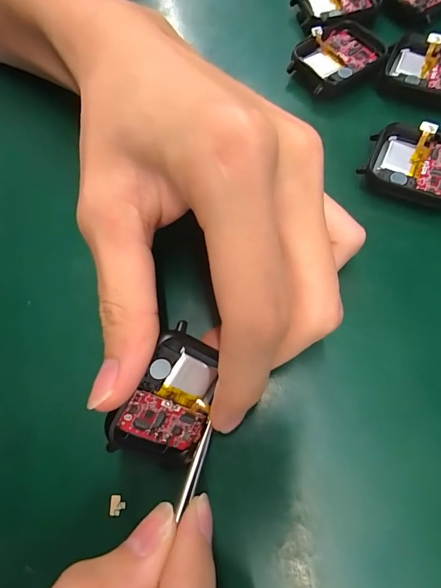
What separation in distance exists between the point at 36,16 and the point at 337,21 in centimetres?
15.1

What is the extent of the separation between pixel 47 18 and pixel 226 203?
124 mm

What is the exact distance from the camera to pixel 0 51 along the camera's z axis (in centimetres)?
18.7

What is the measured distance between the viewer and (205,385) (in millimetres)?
124

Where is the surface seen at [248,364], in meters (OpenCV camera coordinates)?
(0.008, 0.020, 0.095)

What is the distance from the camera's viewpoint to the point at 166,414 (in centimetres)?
11.9

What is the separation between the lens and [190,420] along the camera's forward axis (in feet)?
0.403

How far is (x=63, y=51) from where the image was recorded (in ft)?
0.468

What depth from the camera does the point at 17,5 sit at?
0.500 ft

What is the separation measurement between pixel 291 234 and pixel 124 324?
2.26 inches

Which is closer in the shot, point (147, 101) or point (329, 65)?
point (147, 101)

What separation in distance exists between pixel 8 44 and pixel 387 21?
0.205 m

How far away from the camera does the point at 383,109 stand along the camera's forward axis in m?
0.185

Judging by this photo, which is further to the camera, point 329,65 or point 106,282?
point 329,65

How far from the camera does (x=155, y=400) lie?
0.382ft

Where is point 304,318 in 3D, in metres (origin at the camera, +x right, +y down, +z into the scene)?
(0.026, 0.008, 0.106)

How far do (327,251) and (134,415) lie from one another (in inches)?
3.25

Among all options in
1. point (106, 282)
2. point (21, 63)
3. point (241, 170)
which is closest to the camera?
point (241, 170)

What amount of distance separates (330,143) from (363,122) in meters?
0.022

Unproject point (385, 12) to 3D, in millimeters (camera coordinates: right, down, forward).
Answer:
(95, -161, 205)

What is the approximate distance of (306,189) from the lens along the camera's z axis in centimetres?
10.3

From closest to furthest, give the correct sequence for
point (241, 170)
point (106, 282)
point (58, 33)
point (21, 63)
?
point (241, 170) → point (106, 282) → point (58, 33) → point (21, 63)

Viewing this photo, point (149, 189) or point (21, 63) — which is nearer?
point (149, 189)
